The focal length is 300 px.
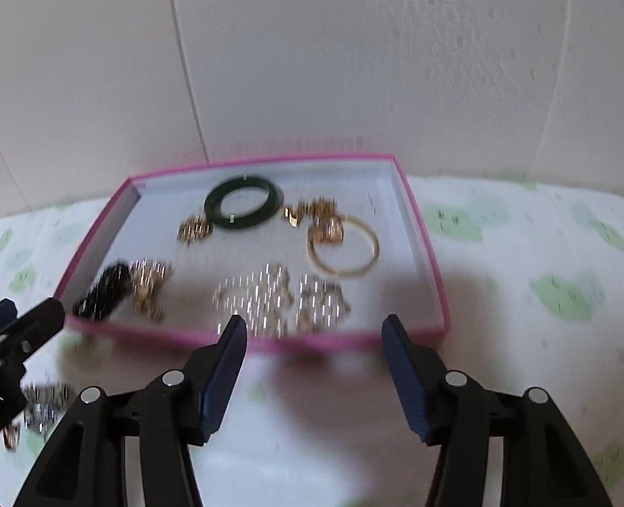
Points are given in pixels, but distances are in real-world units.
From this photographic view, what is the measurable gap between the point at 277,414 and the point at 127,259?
0.197m

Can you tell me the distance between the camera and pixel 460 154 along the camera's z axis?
0.280 m

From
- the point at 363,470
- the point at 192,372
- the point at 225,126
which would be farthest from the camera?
the point at 225,126

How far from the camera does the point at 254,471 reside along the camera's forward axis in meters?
0.126

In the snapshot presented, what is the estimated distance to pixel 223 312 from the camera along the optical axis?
0.196m

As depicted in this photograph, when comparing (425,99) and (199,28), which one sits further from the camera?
(425,99)

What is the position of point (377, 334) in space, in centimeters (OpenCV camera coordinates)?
(3.4, 4.2, 14.8)

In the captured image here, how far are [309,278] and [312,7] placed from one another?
0.737 feet

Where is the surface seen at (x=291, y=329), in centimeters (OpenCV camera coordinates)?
(-1.3, 4.9, 18.5)

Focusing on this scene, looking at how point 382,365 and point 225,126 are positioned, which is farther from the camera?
point 225,126

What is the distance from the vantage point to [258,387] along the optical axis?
161mm

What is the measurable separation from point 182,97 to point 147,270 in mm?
171

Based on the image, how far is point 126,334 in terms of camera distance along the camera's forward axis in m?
0.161

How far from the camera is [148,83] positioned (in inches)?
8.99

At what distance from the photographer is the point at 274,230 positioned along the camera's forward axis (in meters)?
0.250

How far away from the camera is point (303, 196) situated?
0.277 meters

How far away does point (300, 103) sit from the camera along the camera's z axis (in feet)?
0.830

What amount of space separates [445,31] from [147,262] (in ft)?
1.078

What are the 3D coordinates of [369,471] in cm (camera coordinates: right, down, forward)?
(3.0, 11.5, 12.3)

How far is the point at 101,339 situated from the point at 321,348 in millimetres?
173

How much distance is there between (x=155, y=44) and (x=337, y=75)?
0.588 ft

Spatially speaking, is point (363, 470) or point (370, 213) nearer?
point (363, 470)

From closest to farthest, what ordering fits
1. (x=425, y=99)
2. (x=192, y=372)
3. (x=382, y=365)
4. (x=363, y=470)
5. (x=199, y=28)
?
(x=192, y=372) → (x=363, y=470) → (x=382, y=365) → (x=199, y=28) → (x=425, y=99)
